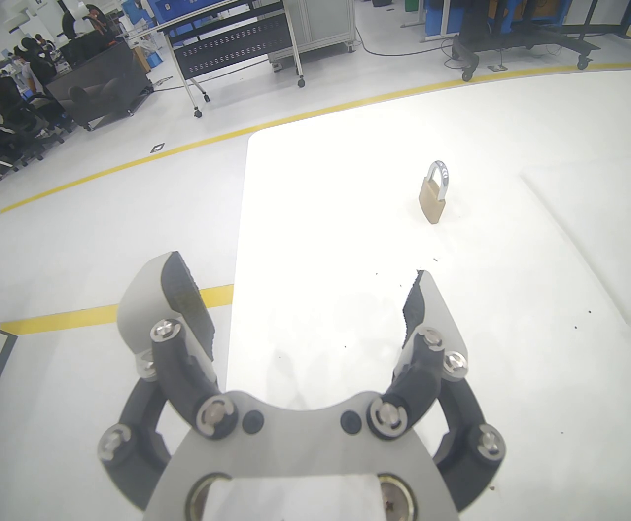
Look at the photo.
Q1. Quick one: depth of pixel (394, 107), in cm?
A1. 41.5 centimeters

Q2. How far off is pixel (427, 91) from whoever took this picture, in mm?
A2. 1705 millimeters

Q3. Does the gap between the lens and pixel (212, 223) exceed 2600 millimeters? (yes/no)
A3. No

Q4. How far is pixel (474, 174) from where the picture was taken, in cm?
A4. 29.9 centimeters

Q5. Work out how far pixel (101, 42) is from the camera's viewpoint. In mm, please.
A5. 2425 millimeters

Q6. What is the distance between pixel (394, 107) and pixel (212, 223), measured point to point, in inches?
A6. 48.0 inches

